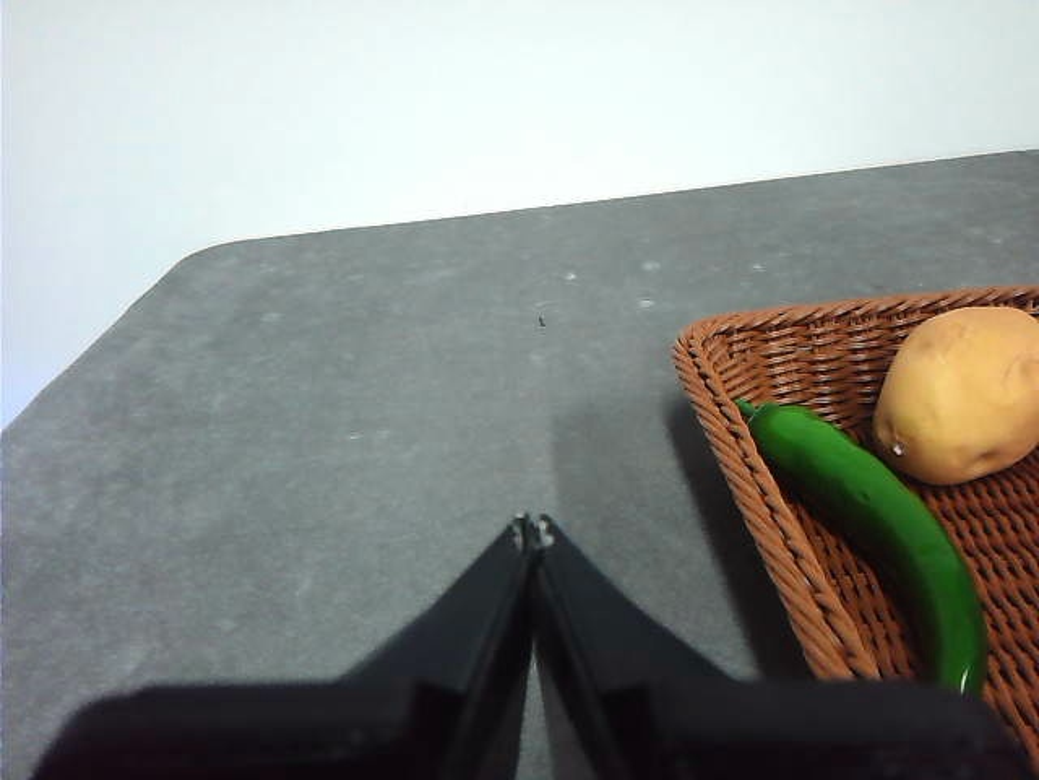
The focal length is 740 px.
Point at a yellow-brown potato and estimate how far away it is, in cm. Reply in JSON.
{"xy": [958, 407], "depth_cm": 27.9}
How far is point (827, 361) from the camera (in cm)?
35.6
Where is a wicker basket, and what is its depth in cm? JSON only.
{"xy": [820, 356], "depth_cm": 35.5}
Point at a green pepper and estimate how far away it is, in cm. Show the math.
Position in the image: (856, 494)
Opposite edges: (787, 404), (985, 669)
Span in pixels = √((985 - 787)² + (669 - 404)²) = 331 px
Actual span ≈ 12.4 cm
Distance from the camera = focal length × actual span / span in pixels = 740 × 12.4 / 331 = 27.7 cm
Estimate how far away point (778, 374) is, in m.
0.36
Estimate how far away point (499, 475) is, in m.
0.37
